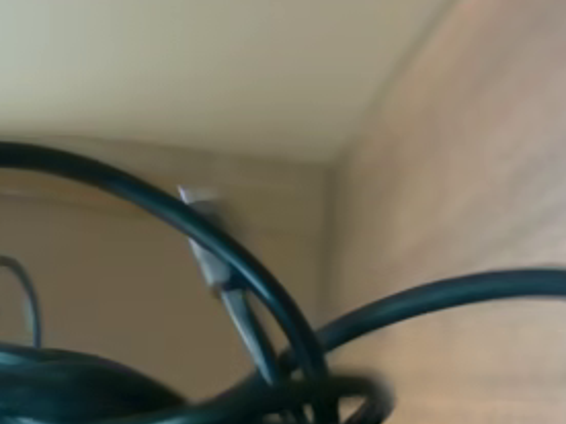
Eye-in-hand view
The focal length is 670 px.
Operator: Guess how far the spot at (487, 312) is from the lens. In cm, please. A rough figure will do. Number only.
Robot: 49
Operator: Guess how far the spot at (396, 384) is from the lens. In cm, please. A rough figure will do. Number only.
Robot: 65
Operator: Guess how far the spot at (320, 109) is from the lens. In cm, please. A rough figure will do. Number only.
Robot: 84
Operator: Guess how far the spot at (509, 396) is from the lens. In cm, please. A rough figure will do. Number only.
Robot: 44
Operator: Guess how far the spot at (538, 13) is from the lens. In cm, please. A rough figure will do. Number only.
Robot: 47
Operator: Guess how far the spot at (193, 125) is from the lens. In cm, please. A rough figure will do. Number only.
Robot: 90
